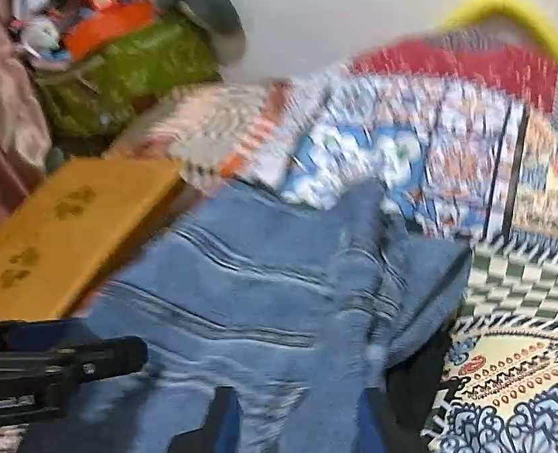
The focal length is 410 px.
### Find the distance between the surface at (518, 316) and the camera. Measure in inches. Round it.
8

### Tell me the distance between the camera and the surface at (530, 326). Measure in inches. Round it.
8

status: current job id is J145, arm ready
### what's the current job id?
the current job id is J145.

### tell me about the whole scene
a piece of blue denim clothing is bunched up on a surface covered in brightly patterned cloth. to the left is a flat orange-yellow item with darker marks on it, and behind that is something green and shiny with red-orange stuff on top. a plain pale wall shows at the back, and dark gripper parts poke in from the bottom and left.

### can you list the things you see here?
there's blue denim, patterned fabric, an orange-yellow box-like item, a green bag-like item and some black gripper parts.

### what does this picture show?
a close, slightly blurry view of some blue denim clothing lying on colourful patterned fabric, with gripper parts at the edge of the frame.

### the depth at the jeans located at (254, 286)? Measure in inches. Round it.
10

